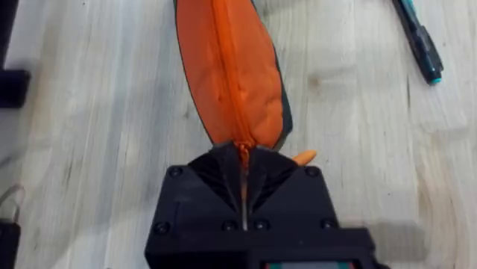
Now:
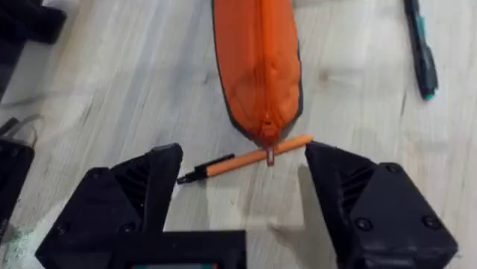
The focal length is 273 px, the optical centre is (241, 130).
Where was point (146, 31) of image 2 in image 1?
[115, 73]
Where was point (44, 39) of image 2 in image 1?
[12, 104]
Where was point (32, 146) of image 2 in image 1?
[16, 221]
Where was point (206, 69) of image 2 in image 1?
[185, 101]
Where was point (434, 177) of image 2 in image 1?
[462, 170]
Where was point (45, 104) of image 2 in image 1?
[23, 175]
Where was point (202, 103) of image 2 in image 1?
[188, 138]
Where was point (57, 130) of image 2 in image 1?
[40, 198]
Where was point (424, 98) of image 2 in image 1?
[430, 83]
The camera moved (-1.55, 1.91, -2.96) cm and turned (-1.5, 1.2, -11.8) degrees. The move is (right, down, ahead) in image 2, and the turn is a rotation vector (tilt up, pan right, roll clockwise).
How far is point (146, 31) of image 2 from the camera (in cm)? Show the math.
In image 1: (115, 73)
Lens distortion: small
Without the rotation = (115, 73) rotated by (1.5, -1.2, 11.8) degrees = (122, 39)
Parallax in x = 122 − 146 = -24 px
Pixels from centre = 122 − 241 = -119 px
Depth = (focal length × move right − pixels from centre × move ahead) / parallax = (273 × (-1.55) − (-119) × (-2.96)) / (-24) = (-423.15 − 352.24) / (-24) = -775.39 / (-24) = 32.3 cm
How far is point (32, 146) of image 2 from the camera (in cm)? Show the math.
In image 1: (16, 221)
Lens distortion: small
Without the rotation = (16, 221) rotated by (1.5, -1.2, 11.8) degrees = (-6, 166)
Parallax in x = -6 − 32 = -38 px
Pixels from centre = -6 − 241 = -247 px
Depth = (focal length × move right − pixels from centre × move ahead) / parallax = (273 × (-1.55) − (-247) × (-2.96)) / (-38) = (-423.15 − 731.12) / (-38) = -1154.27 / (-38) = 30.4 cm
